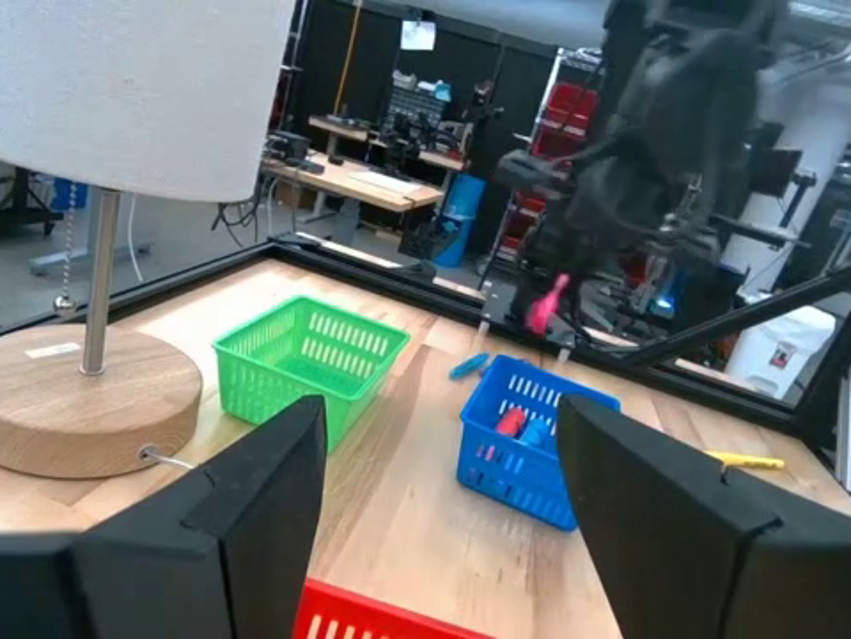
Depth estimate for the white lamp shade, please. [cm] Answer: Its depth is about 26.1 centimetres.
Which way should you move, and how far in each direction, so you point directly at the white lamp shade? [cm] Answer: 14.2 centimetres left and 6.7 centimetres up to line up with the white lamp shade.
